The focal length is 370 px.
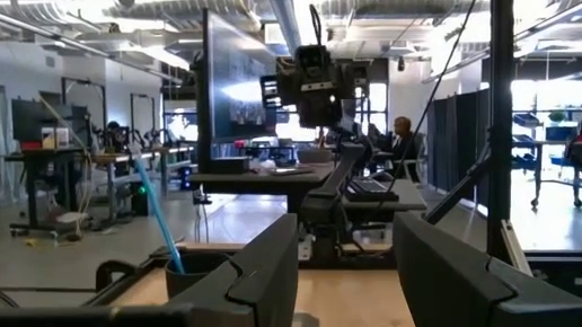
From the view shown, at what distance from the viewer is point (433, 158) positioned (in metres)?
5.476

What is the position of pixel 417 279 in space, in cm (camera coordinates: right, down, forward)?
(3.1, 2.8, 8.6)

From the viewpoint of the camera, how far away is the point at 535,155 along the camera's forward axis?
460.8 cm

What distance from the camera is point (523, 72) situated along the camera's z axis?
16.103 feet

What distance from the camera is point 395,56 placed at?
537.2 centimetres

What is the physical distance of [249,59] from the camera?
150.7cm

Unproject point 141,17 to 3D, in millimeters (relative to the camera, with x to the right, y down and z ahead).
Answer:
(-1806, -1773, 4498)

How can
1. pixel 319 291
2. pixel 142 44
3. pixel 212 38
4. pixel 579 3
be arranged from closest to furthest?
pixel 319 291 < pixel 212 38 < pixel 579 3 < pixel 142 44

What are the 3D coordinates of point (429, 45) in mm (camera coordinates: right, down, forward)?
(2024, -1723, 5219)

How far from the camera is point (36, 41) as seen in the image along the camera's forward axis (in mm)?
5205

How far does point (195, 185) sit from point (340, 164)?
58.7cm

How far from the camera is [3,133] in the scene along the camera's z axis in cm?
515.1

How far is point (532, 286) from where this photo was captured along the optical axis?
0.060 metres

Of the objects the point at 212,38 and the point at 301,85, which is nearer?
the point at 301,85

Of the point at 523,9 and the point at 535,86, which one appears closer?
the point at 523,9

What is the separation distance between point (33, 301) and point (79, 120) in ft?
9.116

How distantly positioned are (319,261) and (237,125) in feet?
2.423

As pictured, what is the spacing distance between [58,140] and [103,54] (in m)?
1.666

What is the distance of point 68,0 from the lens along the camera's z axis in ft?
14.459

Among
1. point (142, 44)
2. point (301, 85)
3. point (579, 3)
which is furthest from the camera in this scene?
point (142, 44)

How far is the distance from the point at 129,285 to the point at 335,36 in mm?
5210

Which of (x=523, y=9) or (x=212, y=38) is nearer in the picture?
(x=212, y=38)

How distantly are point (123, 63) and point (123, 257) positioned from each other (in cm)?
318.8
